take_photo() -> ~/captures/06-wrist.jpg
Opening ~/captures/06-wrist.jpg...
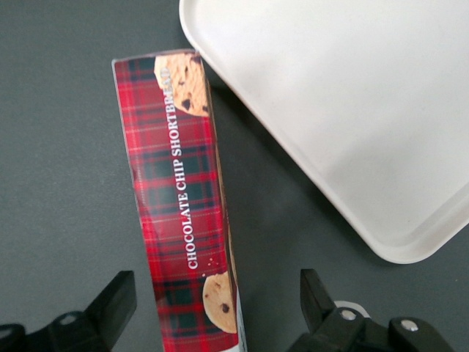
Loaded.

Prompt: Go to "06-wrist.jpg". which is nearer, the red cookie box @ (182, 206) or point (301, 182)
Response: The nearer one is the red cookie box @ (182, 206).

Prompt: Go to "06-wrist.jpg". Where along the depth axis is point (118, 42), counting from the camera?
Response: Estimated at 20.3 centimetres.

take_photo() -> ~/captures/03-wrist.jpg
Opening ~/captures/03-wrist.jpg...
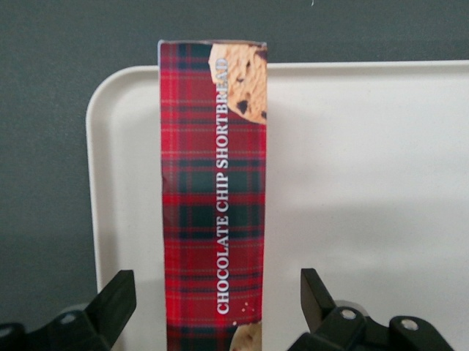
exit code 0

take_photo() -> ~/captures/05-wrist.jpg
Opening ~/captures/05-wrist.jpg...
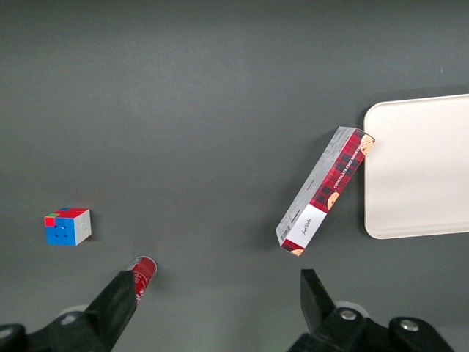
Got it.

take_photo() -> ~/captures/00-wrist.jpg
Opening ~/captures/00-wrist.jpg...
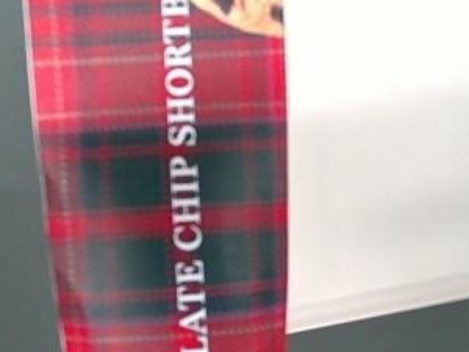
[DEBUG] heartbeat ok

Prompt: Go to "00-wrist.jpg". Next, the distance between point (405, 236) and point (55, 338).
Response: I get 28.7 centimetres.

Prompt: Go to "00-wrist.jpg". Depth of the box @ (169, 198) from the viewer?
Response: Roughly 9.2 centimetres.

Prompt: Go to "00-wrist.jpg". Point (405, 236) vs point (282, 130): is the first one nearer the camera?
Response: No.

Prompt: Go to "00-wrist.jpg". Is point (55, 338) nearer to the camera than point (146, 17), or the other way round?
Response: Point (146, 17) is closer to the camera.

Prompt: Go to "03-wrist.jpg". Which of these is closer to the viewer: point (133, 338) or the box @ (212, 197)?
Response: The closer one is the box @ (212, 197).

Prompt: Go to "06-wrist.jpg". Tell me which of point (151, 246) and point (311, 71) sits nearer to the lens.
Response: Point (151, 246), by the look of it.

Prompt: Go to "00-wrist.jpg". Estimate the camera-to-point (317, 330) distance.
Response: About 48.6 centimetres from the camera.

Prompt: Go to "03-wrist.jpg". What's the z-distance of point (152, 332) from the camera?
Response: I'd say 18.6 centimetres.

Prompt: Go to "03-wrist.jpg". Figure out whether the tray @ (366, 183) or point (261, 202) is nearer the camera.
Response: Looks like point (261, 202).

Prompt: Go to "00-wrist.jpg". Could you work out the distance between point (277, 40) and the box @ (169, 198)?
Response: Roughly 2.9 centimetres.

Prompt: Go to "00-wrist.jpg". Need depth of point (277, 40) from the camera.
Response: It's 9.4 centimetres away.

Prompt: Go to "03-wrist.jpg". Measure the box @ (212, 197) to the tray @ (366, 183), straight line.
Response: approx 12.3 centimetres

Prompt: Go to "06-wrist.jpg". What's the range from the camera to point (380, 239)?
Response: Approximately 22.1 centimetres.

